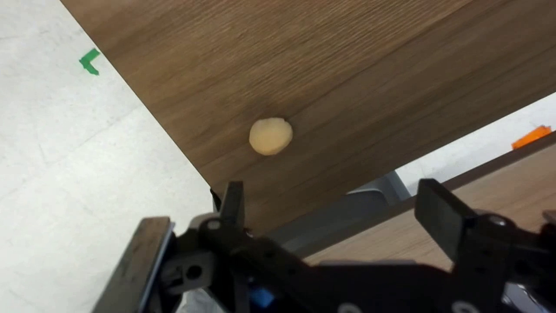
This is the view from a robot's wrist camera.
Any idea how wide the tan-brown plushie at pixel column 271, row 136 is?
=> 5.2 centimeters
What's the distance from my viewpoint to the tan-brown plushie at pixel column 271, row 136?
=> 36.2 centimeters
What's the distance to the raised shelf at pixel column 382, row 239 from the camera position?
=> 32.1 centimeters
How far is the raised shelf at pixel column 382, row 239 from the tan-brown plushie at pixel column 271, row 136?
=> 16.1 centimeters
